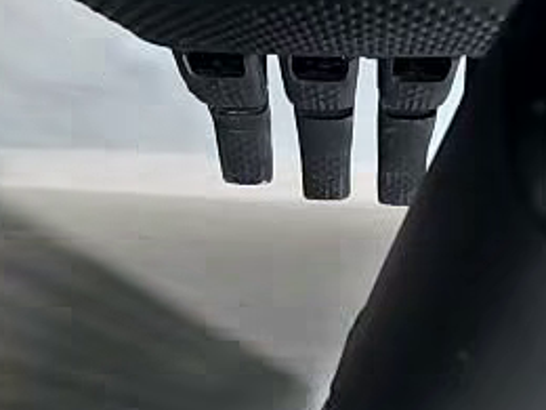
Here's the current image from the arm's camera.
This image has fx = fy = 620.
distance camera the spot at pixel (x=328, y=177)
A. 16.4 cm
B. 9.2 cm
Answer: A.
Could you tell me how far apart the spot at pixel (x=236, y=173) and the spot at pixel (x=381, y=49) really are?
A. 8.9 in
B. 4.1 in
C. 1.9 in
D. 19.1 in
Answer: B.
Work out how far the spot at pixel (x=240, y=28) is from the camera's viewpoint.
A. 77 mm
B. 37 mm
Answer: A.
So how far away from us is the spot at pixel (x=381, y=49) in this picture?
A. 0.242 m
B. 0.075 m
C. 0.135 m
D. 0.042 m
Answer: B.
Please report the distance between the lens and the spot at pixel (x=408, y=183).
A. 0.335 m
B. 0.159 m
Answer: B.
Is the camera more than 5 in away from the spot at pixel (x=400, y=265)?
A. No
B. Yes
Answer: A.
